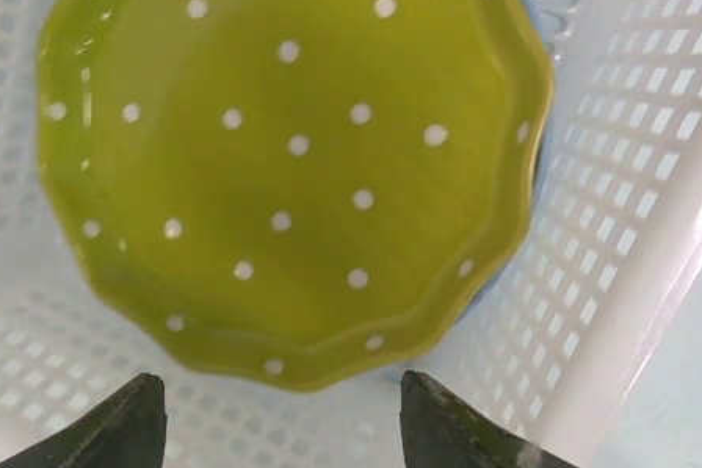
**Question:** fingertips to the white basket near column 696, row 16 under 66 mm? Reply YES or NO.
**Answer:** NO.

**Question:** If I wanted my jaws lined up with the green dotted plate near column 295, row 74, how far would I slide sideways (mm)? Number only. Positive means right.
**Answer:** 4

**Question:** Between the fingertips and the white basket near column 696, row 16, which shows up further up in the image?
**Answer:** The white basket near column 696, row 16.

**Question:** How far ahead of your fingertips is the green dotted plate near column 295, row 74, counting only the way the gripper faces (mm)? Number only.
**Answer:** 145

